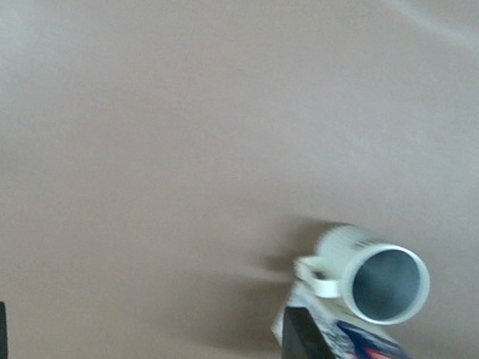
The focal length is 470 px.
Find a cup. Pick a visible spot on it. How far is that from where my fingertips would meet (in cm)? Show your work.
Where the fingertips would meet: pixel (145, 332), depth ≈ 16.4 cm
Cup: pixel (377, 275), depth ≈ 53.8 cm
Ahead = object depth - fingertip depth = 53.8 - 16.4 = 37.4 cm
Right of the fingertips ≈ 24.4 cm
Down from the fingertips ≈ 7.8 cm
Total distance = √(ahead² + right² + down²) = √(37.4² + 24.4² + 7.8²) = 45.3 cm
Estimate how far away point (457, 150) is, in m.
0.558
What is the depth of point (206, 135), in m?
0.542
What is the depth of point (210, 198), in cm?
54.9
